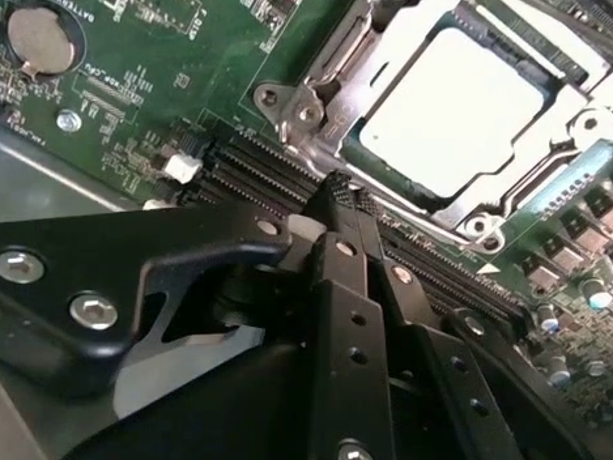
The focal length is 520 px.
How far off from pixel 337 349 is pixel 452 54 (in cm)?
9.8

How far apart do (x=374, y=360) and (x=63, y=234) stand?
5.3 cm

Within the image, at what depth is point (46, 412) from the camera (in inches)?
2.57

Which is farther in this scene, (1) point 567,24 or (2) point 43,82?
(2) point 43,82

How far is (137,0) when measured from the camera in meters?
0.151

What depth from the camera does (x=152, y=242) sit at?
89 mm

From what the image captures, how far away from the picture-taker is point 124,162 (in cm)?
18.3

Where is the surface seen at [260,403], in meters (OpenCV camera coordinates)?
(-0.007, 0.025, 0.074)

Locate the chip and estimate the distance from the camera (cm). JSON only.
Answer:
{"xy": [454, 103], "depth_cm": 15.1}

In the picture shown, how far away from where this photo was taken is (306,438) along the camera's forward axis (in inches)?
2.50

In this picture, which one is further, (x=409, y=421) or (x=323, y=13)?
(x=323, y=13)

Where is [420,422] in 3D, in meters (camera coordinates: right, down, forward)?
(0.018, 0.031, 0.083)

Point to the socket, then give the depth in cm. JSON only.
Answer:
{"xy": [305, 106], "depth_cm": 15.7}

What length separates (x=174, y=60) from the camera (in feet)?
0.526

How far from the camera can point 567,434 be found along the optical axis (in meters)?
0.091

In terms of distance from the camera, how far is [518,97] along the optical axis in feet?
0.488

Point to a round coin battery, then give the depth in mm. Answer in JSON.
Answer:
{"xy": [37, 37], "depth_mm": 154}

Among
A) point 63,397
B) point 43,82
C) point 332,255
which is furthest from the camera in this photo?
point 43,82

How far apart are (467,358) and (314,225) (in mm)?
53

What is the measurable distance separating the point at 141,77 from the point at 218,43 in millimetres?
28

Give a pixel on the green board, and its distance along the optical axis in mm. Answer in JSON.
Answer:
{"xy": [152, 8], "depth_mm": 152}
